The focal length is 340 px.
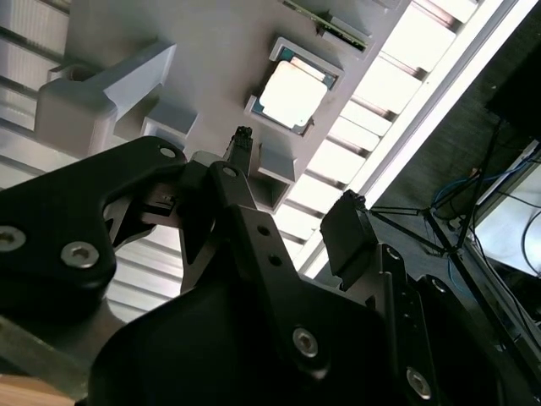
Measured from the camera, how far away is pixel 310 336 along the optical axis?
65 millimetres

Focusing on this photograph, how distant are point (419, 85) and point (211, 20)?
17.3 centimetres

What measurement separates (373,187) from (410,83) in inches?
4.02

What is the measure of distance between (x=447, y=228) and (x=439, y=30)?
4.306 feet

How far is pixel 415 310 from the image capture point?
89 mm

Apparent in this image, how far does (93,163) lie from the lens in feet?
0.284

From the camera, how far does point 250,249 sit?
3.11 inches

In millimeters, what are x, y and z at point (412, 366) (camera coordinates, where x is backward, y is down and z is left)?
(-70, 35, -30)

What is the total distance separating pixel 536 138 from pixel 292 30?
0.996 m

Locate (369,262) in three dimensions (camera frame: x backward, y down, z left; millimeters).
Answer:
(-121, 22, -36)

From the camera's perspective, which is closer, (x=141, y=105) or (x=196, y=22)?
(x=196, y=22)

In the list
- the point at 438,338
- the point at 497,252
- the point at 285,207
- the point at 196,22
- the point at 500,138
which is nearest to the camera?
the point at 438,338

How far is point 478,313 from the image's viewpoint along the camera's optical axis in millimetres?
1712

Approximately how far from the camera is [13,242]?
5.9 centimetres

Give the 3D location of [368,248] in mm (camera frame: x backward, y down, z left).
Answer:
(-128, 18, -38)

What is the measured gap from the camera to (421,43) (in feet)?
0.845

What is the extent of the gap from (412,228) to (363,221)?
1337 millimetres

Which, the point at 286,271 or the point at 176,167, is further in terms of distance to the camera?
the point at 176,167

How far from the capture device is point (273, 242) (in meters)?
0.085

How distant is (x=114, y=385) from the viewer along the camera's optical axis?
49 millimetres

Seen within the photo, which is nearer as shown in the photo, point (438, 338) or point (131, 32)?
point (438, 338)

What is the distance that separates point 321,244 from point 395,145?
13.6 cm

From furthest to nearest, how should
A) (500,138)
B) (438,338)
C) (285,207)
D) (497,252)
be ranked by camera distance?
(497,252) → (500,138) → (285,207) → (438,338)
